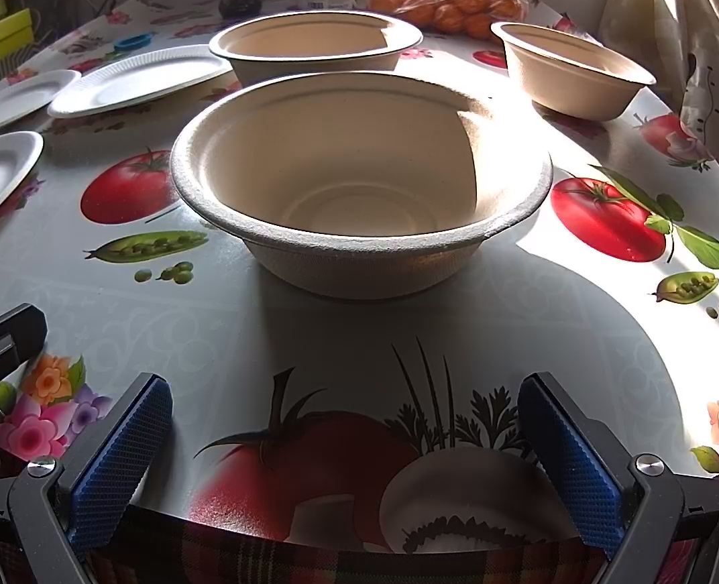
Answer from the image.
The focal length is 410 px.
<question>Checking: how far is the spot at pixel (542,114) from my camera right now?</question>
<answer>257 mm</answer>
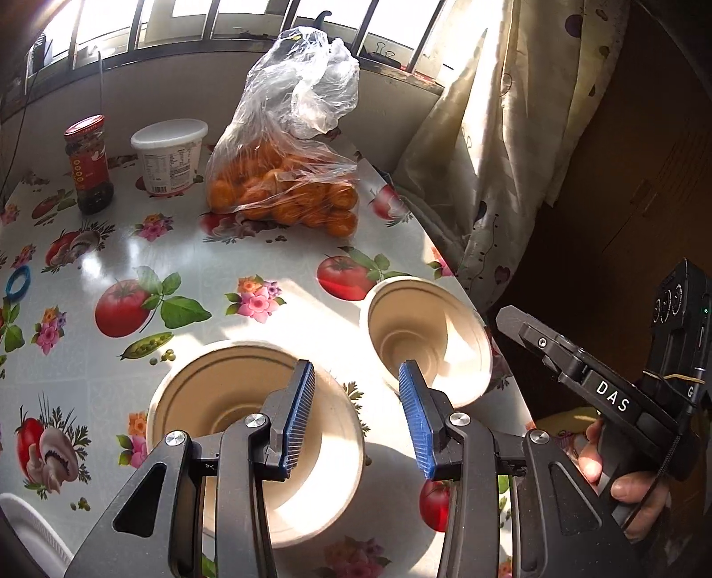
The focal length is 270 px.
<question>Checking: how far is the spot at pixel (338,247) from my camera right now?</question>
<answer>335 mm</answer>
